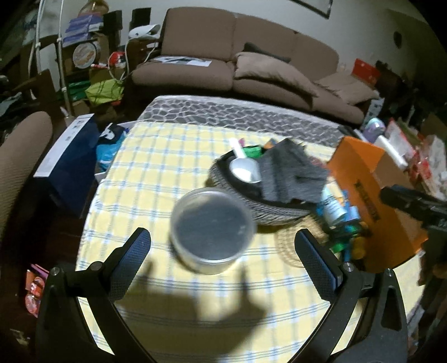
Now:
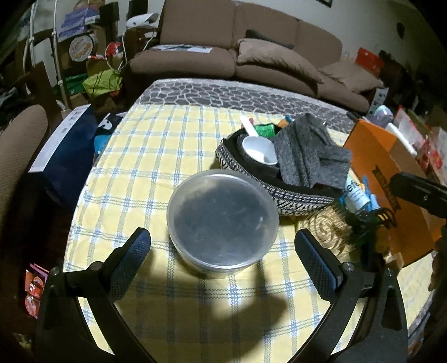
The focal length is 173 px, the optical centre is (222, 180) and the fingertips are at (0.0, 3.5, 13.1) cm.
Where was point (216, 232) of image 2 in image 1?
[209, 235]
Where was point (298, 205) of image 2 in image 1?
[275, 216]
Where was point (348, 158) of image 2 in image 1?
[323, 177]
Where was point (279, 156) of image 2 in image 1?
[262, 175]
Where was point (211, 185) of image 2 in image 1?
[204, 200]
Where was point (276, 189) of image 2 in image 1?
[257, 203]
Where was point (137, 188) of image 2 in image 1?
[142, 199]
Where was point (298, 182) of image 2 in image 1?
[276, 197]
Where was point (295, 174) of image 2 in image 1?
[273, 191]
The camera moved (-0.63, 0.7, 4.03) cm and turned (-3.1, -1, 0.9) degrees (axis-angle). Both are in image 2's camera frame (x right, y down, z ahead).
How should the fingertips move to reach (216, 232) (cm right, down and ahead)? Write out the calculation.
In image 1: (209, 235)
Lens distortion: small
With the camera's turn undone = (209, 235) rotated by (3.1, 1, -0.9) degrees = (213, 225)
Disparity in y = 225 - 232 = -7 px, too small to triangulate
Depth by eye: about 11.8 cm
Right of the camera: about -0.4 cm
Down from the camera: about 3.7 cm
From the fingertips = (right, down, depth) - fingertips = (-0.4, 3.7, 11.8) - (0.0, 3.5, 13.1) = (-0.4, 0.2, -1.3) cm
Is that point where the fingertips would close? yes
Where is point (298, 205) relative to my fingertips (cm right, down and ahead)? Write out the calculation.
In image 1: (275, 216)
Lens distortion: too large to triangulate
Depth by eye: about 15.0 cm
Right of the camera: about 7.2 cm
Down from the camera: about 2.3 cm
From the fingertips = (right, down, depth) - fingertips = (7.2, 2.3, 15.0) - (0.0, 3.5, 13.1) = (7.2, -1.2, 1.9) cm
Is that point where the fingertips would close? no
